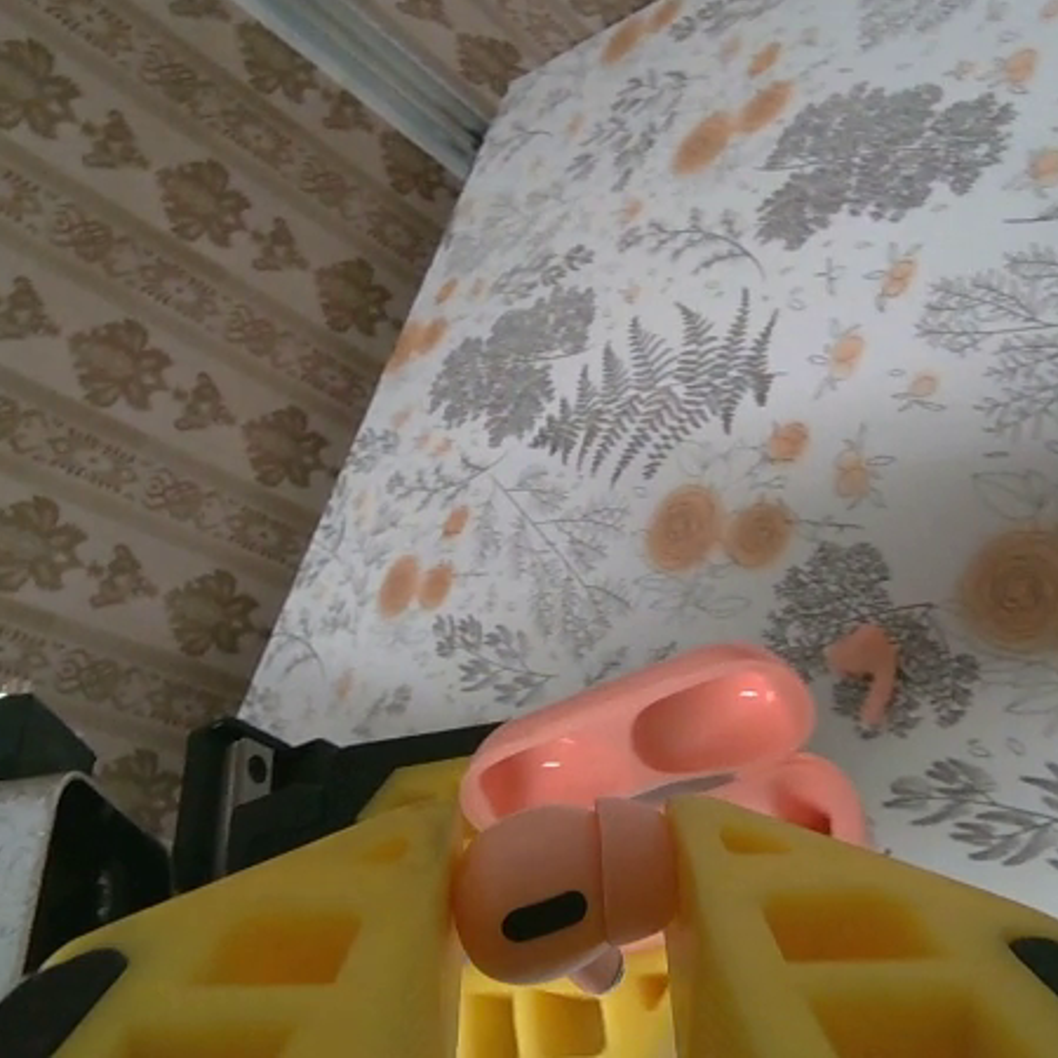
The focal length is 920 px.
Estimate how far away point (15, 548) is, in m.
0.620
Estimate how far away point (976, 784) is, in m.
0.261
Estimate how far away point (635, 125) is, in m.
0.573
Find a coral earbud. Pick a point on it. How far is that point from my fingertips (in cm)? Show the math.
Where the fingertips would meet: pixel (563, 842), depth ≈ 9.3 cm
Coral earbud: pixel (558, 887), depth ≈ 7.9 cm
Forward = object depth - fingertip depth = 7.9 - 9.3 = -1.4 cm
Right of the fingertips ≈ -0.1 cm
Down from the fingertips ≈ -0.1 cm
Total distance = sqrt(forward^2 + right^2 + down^2) = sqrt((-1.4)^2 + (-0.1)^2 + (-0.1)^2) = 1.4 cm
